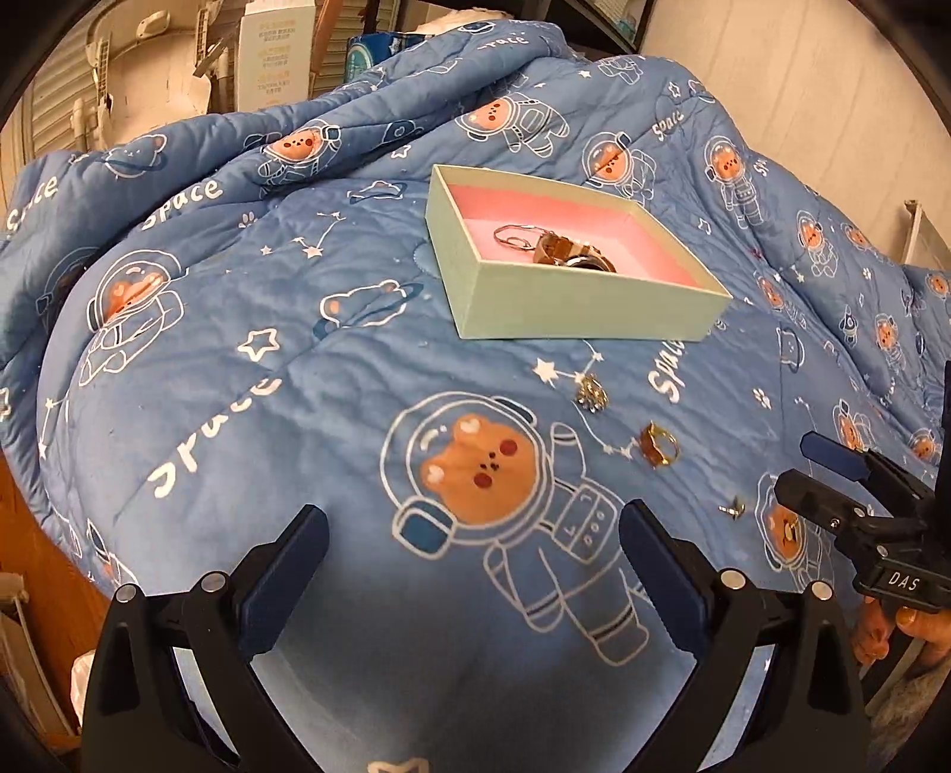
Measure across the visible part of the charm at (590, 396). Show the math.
Actual span ≈ 1.9 cm
Endpoints: (580, 380), (600, 411)
Apparent span = sqrt((600 - 580)^2 + (411 - 380)^2) = 37 px
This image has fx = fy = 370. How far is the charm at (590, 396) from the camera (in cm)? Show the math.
Depth = focal length * actual span / apparent span = 370 * 1.9 / 37 = 19.0 cm
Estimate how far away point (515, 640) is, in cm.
10.0
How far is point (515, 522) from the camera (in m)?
0.13
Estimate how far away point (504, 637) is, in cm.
10.0
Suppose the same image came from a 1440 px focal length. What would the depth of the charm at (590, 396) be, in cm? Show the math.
Depth = focal length * actual span / apparent span = 1440 * 1.9 / 37 = 73.9 cm
